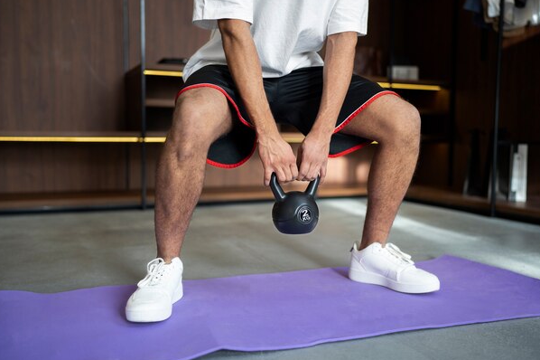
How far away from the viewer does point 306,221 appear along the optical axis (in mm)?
1241

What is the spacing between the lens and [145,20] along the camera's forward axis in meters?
3.58

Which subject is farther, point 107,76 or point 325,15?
point 107,76

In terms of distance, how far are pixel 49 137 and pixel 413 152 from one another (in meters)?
2.11

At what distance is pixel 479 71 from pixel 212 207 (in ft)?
7.11

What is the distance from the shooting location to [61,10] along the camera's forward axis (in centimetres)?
339

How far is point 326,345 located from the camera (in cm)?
106

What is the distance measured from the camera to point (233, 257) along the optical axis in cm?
189

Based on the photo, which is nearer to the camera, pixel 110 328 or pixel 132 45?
pixel 110 328

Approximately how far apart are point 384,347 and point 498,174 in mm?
2428

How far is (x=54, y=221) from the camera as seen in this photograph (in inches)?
105

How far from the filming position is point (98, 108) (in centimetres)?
351

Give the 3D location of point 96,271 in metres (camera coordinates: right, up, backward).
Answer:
(-0.55, -0.29, -1.67)

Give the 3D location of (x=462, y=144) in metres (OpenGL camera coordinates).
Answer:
(1.45, 0.27, -3.93)

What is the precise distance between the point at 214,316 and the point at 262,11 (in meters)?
0.84

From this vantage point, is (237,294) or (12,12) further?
(12,12)

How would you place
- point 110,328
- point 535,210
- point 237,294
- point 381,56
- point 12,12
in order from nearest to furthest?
point 110,328 → point 237,294 → point 535,210 → point 12,12 → point 381,56

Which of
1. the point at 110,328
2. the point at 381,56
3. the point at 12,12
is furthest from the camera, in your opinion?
the point at 381,56

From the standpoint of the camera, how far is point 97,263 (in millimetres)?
1781

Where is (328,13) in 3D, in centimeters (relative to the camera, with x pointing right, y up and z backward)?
(16, 47, -148)

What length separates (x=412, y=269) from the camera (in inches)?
55.5

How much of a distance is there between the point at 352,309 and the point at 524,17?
2561mm

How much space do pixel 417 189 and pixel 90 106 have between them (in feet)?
7.61
